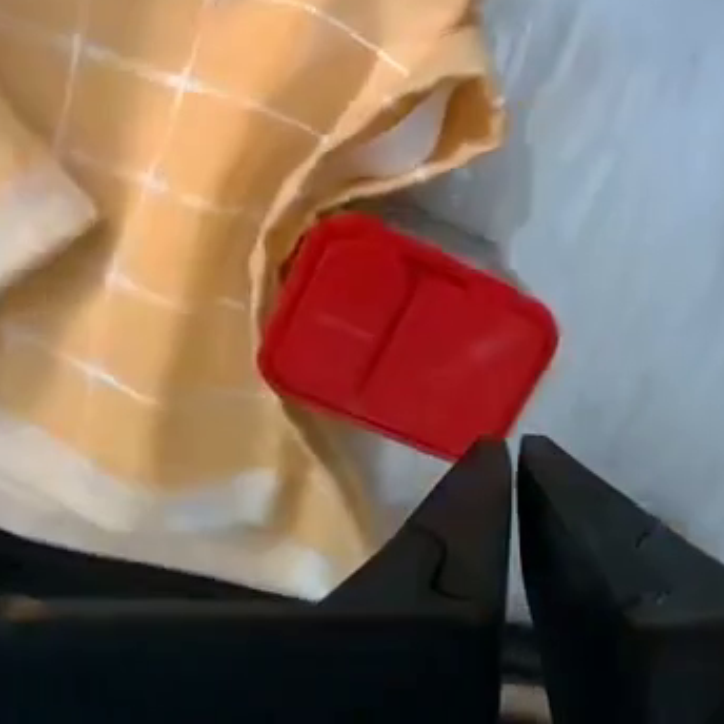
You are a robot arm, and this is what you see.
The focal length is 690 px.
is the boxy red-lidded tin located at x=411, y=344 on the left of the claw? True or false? true
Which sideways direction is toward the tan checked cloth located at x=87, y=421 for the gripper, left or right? left
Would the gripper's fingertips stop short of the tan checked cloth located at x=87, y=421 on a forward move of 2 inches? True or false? true
